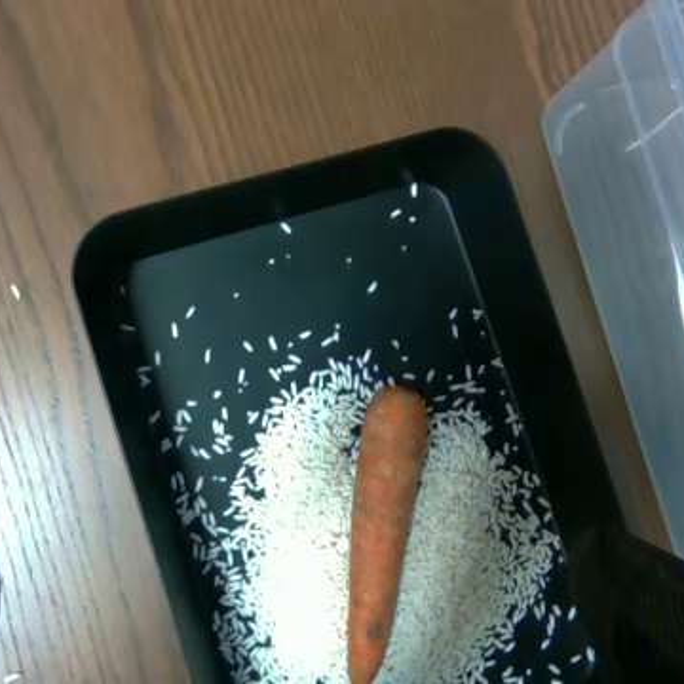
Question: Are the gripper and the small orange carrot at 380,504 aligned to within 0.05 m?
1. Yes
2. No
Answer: 2.

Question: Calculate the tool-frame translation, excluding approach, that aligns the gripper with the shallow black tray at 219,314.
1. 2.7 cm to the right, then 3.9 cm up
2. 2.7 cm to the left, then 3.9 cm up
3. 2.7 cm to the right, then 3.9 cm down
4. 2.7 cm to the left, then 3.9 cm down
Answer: 4.

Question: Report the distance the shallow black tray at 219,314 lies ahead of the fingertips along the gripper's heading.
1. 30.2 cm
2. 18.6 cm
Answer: 2.

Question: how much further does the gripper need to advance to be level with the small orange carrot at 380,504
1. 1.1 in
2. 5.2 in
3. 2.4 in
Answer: 2.

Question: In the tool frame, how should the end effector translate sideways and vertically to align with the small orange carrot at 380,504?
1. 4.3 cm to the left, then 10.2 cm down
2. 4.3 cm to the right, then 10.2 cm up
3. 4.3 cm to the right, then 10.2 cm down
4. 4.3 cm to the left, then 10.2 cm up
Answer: 3.

